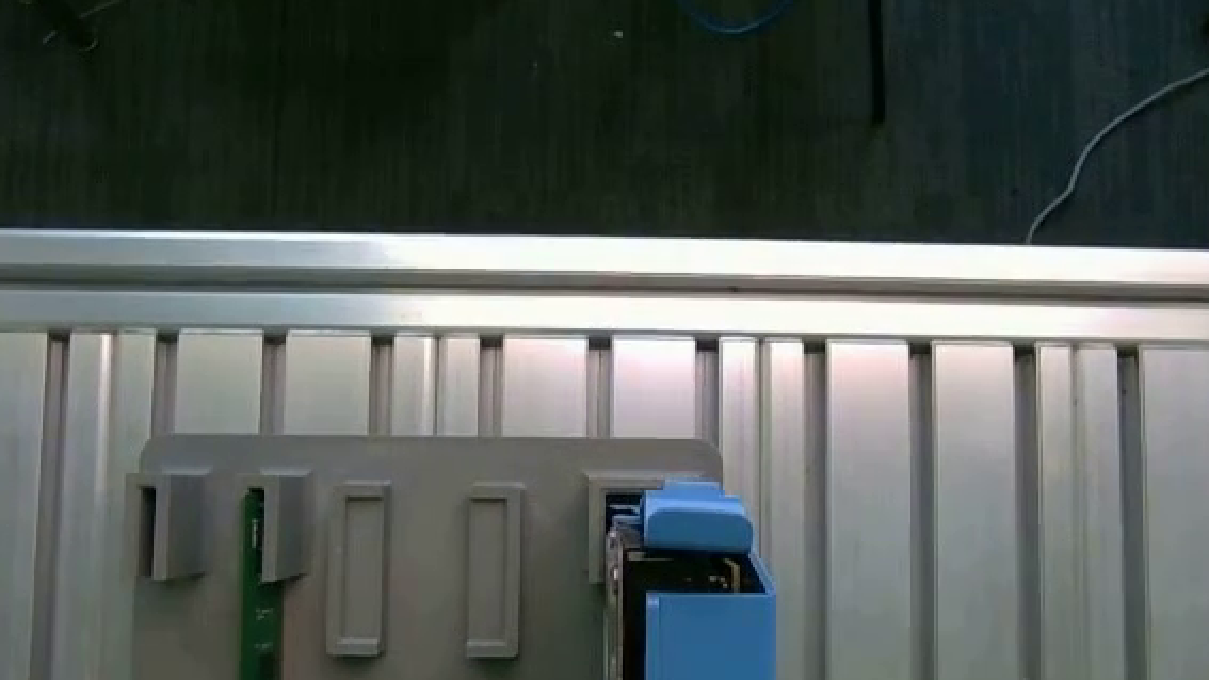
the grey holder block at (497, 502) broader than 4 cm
no
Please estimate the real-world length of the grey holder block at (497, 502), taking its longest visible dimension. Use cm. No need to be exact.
Roughly 6 cm at its longest.
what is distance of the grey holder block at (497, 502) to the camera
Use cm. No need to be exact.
About 29 cm from the camera.
